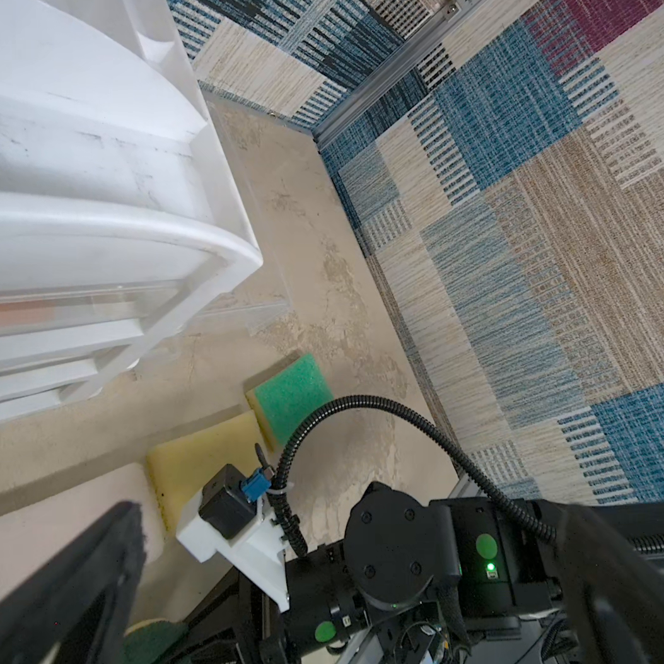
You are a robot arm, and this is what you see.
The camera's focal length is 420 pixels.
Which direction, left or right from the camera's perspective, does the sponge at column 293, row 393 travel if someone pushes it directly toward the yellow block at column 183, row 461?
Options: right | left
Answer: left
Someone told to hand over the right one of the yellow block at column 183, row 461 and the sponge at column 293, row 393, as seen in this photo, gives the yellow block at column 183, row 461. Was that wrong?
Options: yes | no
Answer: yes
